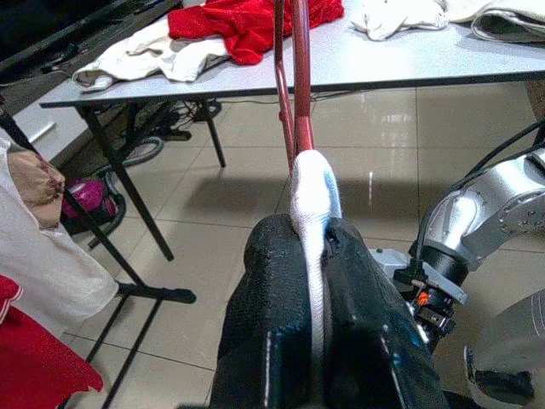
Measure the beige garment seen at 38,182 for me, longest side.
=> about 158 millimetres
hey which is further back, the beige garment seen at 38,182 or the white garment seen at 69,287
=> the white garment
